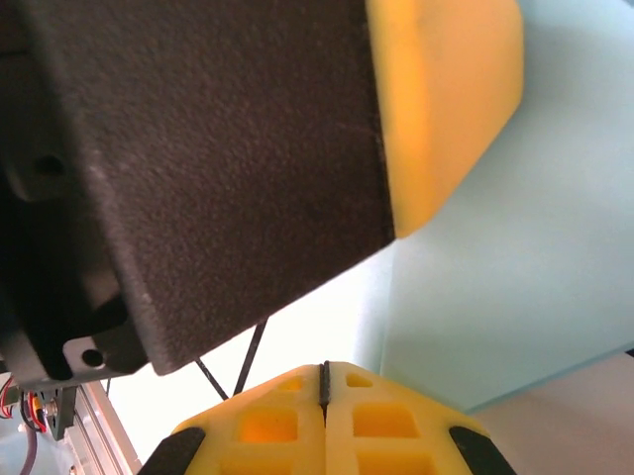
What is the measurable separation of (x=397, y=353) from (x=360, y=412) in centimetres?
2.9

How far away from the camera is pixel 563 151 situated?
0.225 feet

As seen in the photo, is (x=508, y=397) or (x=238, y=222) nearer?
(x=238, y=222)

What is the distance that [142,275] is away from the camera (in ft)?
0.14

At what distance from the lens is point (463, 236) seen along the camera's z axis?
3.24 inches

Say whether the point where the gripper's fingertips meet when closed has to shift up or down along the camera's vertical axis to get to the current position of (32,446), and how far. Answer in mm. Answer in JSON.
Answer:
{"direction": "down", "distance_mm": 146}

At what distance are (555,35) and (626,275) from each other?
0.04 meters

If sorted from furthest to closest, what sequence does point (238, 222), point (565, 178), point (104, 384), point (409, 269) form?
1. point (104, 384)
2. point (409, 269)
3. point (565, 178)
4. point (238, 222)

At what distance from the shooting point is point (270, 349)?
0.423 feet

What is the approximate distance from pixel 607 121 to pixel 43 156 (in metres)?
0.08

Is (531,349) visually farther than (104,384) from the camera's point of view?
No

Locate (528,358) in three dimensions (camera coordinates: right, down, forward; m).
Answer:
(0.041, 0.023, 0.076)

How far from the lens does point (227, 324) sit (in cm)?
4.7

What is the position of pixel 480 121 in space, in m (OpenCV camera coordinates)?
(0.022, -0.016, 0.051)

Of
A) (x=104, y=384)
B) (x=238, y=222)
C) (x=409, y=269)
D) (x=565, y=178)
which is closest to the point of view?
(x=238, y=222)

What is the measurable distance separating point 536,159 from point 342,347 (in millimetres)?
66

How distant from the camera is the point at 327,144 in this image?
4.2cm

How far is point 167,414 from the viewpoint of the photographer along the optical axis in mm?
188

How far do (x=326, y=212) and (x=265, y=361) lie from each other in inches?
3.91

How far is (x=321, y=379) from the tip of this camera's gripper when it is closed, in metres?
0.01

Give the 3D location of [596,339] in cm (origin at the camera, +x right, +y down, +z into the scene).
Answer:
(4.9, 1.7, 6.8)

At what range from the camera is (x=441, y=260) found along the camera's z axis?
3.39 inches

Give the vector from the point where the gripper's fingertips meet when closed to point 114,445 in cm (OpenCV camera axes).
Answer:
(-12.5, 9.0, 14.2)

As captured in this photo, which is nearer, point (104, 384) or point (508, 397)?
point (508, 397)

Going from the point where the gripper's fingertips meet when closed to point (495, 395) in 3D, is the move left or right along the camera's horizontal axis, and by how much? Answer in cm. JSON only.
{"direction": "right", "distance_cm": 3.5}

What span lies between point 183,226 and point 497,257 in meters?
0.06

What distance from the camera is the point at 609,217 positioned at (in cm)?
6.5
